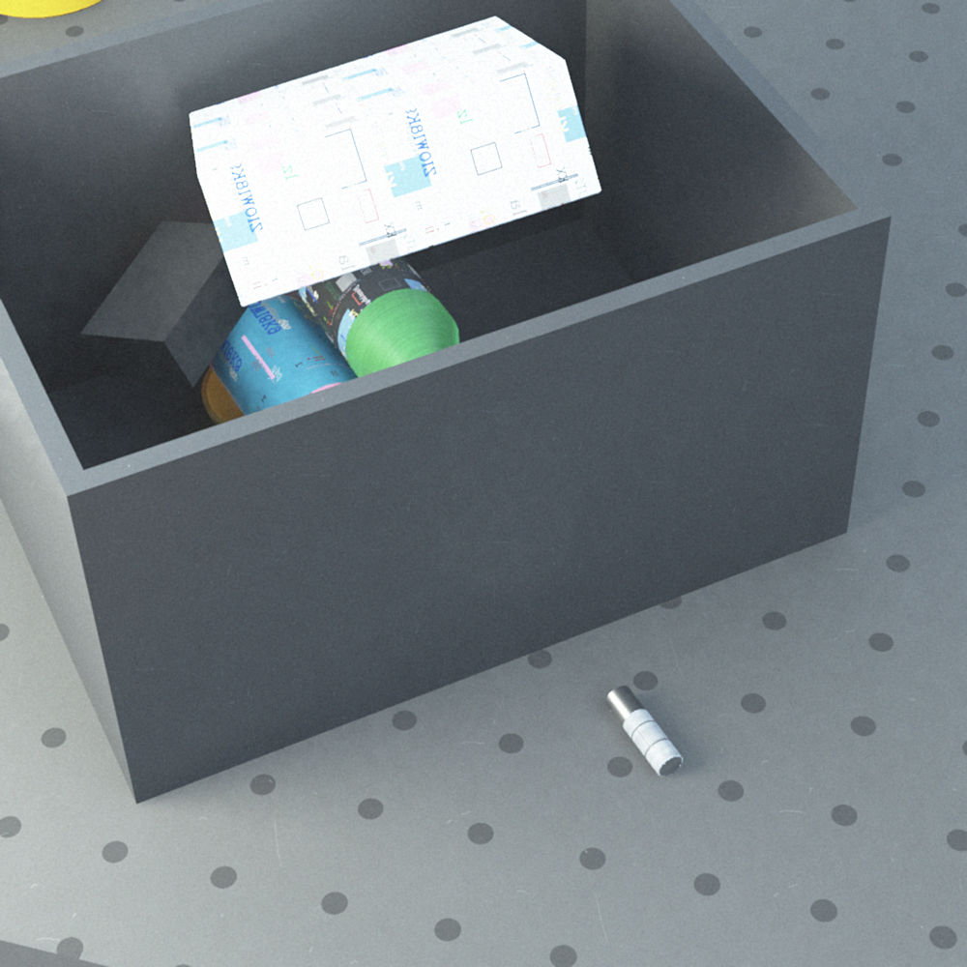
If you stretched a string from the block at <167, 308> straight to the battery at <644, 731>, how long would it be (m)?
0.327 metres
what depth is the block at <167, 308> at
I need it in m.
1.185 metres
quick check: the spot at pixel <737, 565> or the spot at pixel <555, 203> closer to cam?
the spot at pixel <555, 203>
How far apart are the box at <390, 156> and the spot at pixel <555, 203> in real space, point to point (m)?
0.078 metres
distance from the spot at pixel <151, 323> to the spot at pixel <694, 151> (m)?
0.300 metres
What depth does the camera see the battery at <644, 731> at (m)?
1.122 metres
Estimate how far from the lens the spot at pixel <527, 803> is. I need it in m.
1.111 metres
